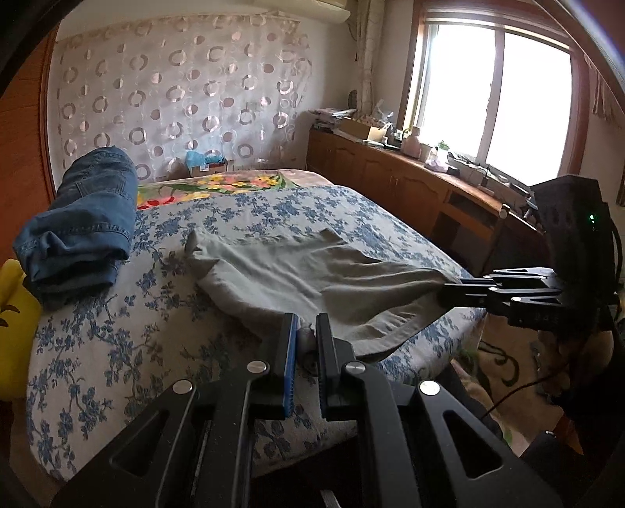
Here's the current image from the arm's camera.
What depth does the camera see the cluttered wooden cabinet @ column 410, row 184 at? Around 55.2 in.
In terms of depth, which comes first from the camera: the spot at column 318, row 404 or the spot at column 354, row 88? The spot at column 318, row 404.
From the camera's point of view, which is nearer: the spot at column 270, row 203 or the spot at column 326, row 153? The spot at column 270, row 203.
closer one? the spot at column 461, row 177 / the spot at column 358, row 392 The spot at column 358, row 392.
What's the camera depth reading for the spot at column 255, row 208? Around 18.0 in.
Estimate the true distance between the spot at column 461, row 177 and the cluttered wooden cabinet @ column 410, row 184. Around 16.5 in.
